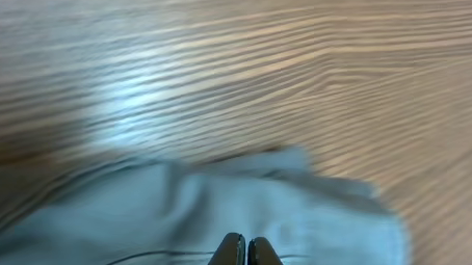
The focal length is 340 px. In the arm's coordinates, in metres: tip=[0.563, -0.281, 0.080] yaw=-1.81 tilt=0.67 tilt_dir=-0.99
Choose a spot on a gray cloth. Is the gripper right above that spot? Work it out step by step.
Gray cloth: at (123, 244)
Where the gripper would land: (168, 200)
Offset right in the image ≈ -0.021 m
Offset up in the image ≈ -0.020 m
Image right, in the arm's axes = (cos(yaw), sin(yaw)) = (cos(-1.81), sin(-1.81)) = (-0.237, -0.972)
Image up, in the arm's axes = (-sin(yaw), cos(yaw)) = (0.972, -0.237)
Move = offset right × image right + offset up × image up = -0.021 × (-0.237, -0.972) + (-0.020) × (0.972, -0.237) = (-0.014, 0.025) m
New position = tip + move = (0.563, -0.281) + (-0.014, 0.025) = (0.549, -0.256) m
Length of the move = √((-0.014)² + 0.025²) = 0.029 m
Lined up (within 0.02 m)? 0.029 ≥ 0.02, so no
